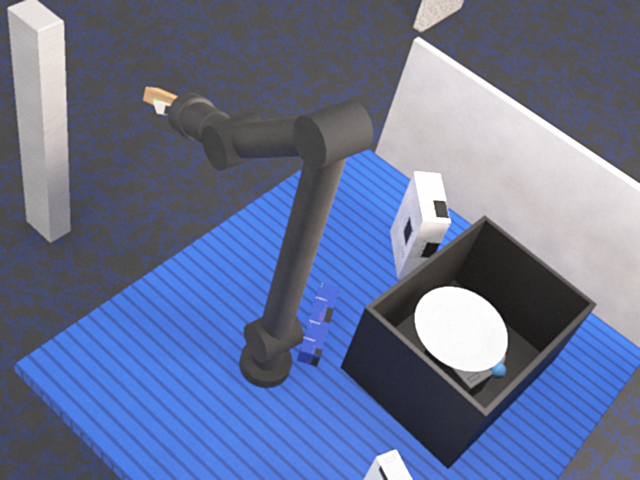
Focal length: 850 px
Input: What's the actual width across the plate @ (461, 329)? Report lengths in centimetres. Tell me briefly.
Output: Somewhere near 19 centimetres.
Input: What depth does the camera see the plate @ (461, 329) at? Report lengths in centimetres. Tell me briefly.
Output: Depth: 171 centimetres.
